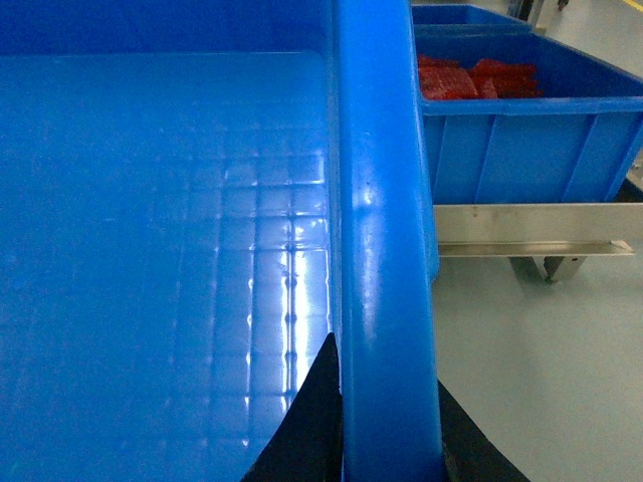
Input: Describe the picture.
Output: A large, shiny blue surface fills the left and middle of the view, with dark gripper tips at the bottom and an open container of red items on a metal rail behind it.
Input: Tell me which of point 490,210 and point 288,46 sits nearer to the lens.
Output: Point 288,46 is closer to the camera.
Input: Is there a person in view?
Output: No, nobody is visible.
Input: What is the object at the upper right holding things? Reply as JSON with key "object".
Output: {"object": "blue bin"}
Input: For point 350,318 and point 31,246, which is farther from the camera?
Output: Point 31,246.
Input: How far back from the lens is the metal rail near 522,234?
Output: 67.1 cm.
